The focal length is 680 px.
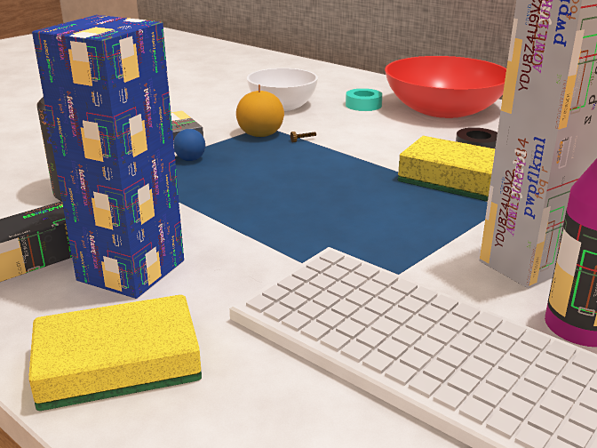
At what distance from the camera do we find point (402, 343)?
50.3 centimetres

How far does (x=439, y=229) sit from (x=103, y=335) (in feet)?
1.169

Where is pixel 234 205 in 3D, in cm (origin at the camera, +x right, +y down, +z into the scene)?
(-7.0, -2.0, 74.2)

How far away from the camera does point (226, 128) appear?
96.2 centimetres

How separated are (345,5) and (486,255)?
799mm

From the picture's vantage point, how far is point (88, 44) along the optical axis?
48.7cm

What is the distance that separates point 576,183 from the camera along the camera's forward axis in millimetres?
502

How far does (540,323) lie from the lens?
0.551m

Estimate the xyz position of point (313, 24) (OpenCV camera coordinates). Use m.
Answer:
(0.029, -0.396, 1.354)

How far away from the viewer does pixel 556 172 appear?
1.801 ft

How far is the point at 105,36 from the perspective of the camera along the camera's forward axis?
49.1 centimetres

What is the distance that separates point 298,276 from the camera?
58.2cm

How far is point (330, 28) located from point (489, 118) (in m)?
0.457

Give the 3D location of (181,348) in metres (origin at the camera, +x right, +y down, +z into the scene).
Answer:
(-0.082, 0.087, 0.476)

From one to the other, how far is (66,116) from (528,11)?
364 millimetres

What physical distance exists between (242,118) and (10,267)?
39.1cm

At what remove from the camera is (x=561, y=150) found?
540 millimetres

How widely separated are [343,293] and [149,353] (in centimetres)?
16.8
